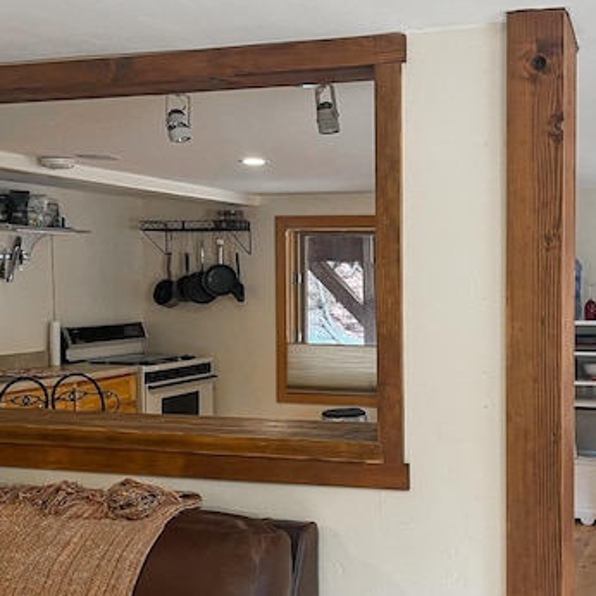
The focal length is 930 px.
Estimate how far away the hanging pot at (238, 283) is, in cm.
650.0
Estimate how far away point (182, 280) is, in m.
6.559
